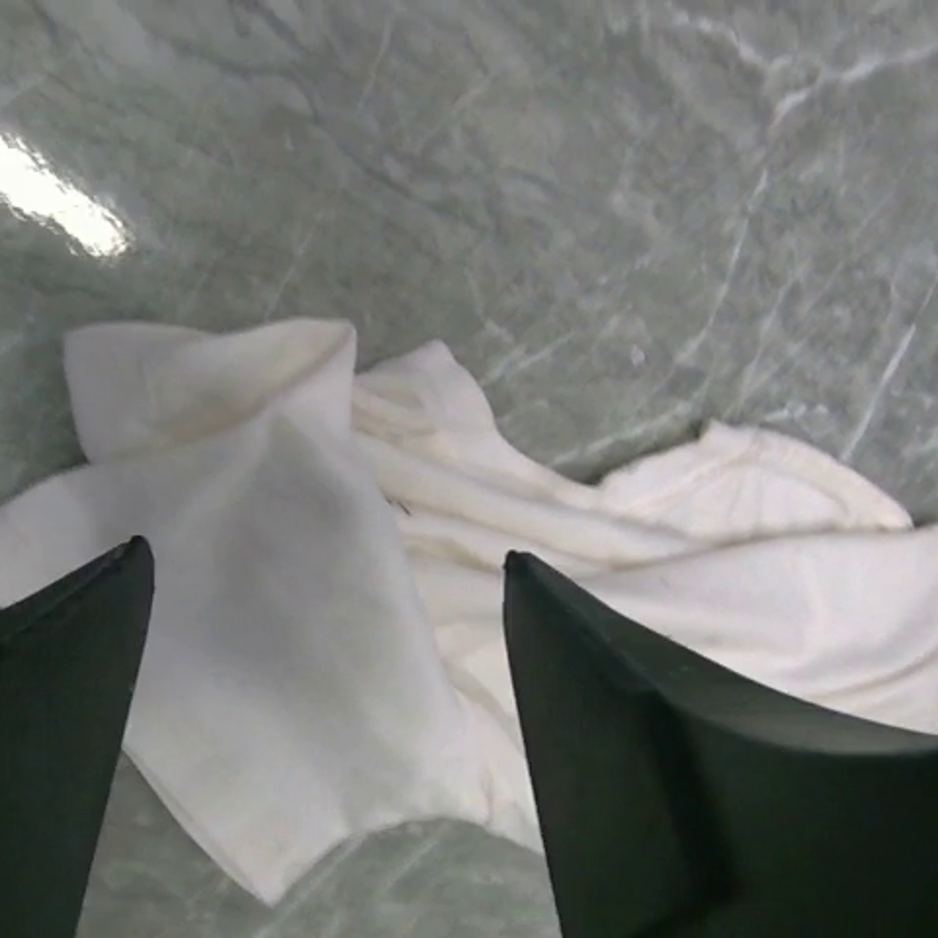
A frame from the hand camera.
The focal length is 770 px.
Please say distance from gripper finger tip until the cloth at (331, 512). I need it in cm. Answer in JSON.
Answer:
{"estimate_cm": 8.2}
